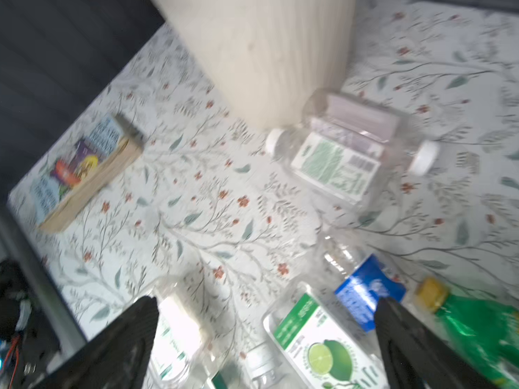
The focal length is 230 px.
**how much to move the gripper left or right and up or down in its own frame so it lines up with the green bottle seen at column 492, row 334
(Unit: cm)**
You'd move 19.2 centimeters right and 11.6 centimeters down.

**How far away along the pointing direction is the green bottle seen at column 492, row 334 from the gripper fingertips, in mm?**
About 62 millimeters, forward only.

